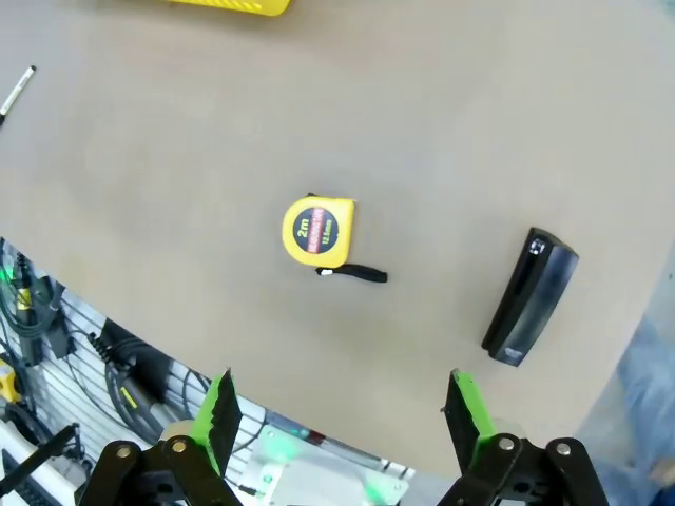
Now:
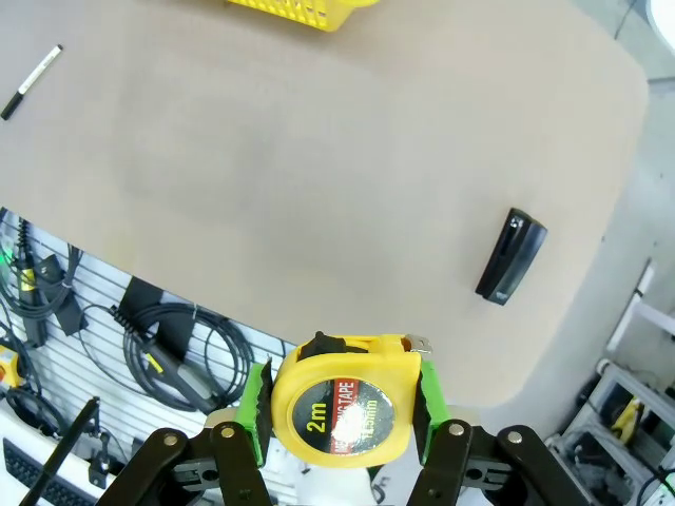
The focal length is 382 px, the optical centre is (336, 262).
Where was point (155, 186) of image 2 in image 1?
[101, 205]
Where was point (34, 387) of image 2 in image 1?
[29, 405]
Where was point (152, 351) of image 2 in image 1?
[126, 385]
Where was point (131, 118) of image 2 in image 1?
[83, 134]
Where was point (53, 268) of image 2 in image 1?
[45, 289]
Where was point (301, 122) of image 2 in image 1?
[244, 126]
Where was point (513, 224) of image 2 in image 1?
[533, 250]
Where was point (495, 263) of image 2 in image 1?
[508, 305]
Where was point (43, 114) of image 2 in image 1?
[18, 133]
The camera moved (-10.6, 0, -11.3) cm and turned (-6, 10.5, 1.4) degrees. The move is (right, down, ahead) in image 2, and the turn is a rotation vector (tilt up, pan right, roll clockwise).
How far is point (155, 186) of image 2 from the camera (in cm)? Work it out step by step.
Match in image 1: (101, 205)
Lens distortion: too large to triangulate
Depth by eye ≈ 41.4 cm
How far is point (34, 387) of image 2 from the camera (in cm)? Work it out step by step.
Match in image 1: (29, 405)
Lens distortion: too large to triangulate
Depth by eye ≈ 60.5 cm
